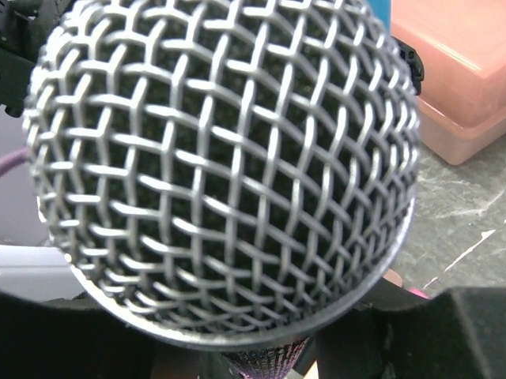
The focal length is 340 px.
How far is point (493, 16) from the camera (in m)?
0.434
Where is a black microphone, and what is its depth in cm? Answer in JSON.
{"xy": [220, 124], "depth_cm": 4.9}
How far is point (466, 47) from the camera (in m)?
0.424
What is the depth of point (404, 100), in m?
0.061
